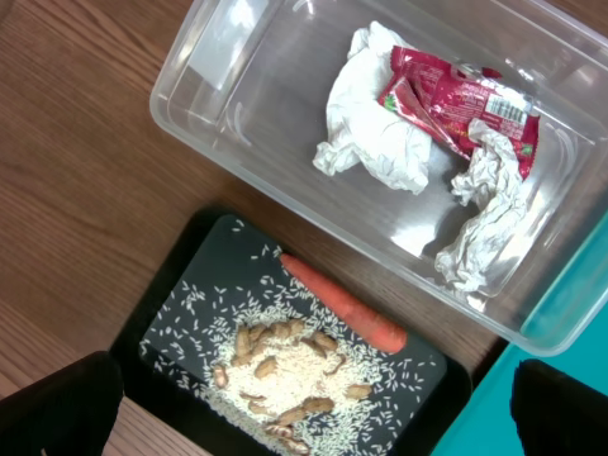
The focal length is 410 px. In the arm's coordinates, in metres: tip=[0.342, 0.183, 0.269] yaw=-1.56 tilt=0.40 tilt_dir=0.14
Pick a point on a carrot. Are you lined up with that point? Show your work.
Carrot: pixel (376, 329)
Where the gripper would land: (333, 250)
Error right in the image ≈ 0.037 m
Error up in the image ≈ -0.063 m
Image right, in the arm's axes = (cos(yaw), sin(yaw)) = (cos(-1.56), sin(-1.56)) = (0.011, -1.000)
Image up, in the arm's axes = (-sin(yaw), cos(yaw)) = (1.000, 0.011)
Move = error right · image right + error up · image up = 0.037 · (0.011, -1.000) + (-0.063) · (1.000, 0.011) = (-0.063, -0.038) m
Goal = tip + move = (0.342, 0.183) + (-0.063, -0.038) = (0.279, 0.145) m
Length of the move = √((-0.063)² + (-0.038)²) = 0.074 m
Lined up (within 0.02 m)? 0.074 ≥ 0.02, so no
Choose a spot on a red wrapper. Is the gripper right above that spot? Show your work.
Red wrapper: pixel (438, 95)
Where the gripper would land: (333, 250)
Error right in the image ≈ 0.078 m
Error up in the image ≈ 0.124 m
Image right, in the arm's axes = (cos(yaw), sin(yaw)) = (cos(-1.56), sin(-1.56)) = (0.011, -1.000)
Image up, in the arm's axes = (-sin(yaw), cos(yaw)) = (1.000, 0.011)
Move = error right · image right + error up · image up = 0.078 · (0.011, -1.000) + 0.124 · (1.000, 0.011) = (0.125, -0.077) m
Goal = tip + move = (0.342, 0.183) + (0.125, -0.077) = (0.467, 0.106) m
Length of the move = √(0.125² + (-0.077)²) = 0.147 m
Lined up (within 0.02 m)? 0.147 ≥ 0.02, so no
